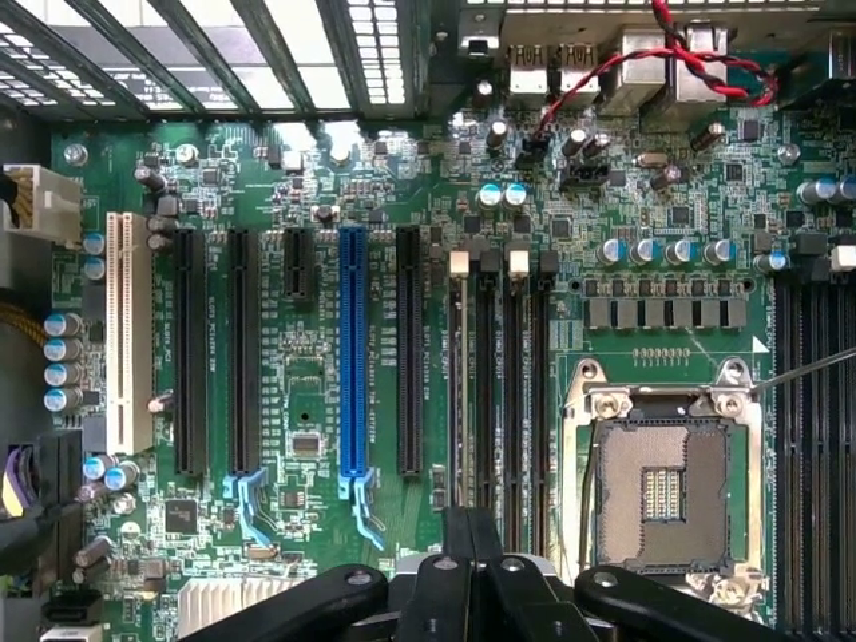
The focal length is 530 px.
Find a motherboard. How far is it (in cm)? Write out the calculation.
Location: (352, 331)
Edge pixels: (62, 384), (772, 362)
Span in the image = sqrt((772 - 62)^2 + (384 - 362)^2) = 710 px
True span ≈ 26.8 cm
Distance = focal length * true span / span in the image = 530 * 26.8 / 710 = 20.0 cm
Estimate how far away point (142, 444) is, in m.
0.189
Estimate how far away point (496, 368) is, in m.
0.199
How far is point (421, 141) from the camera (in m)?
0.201
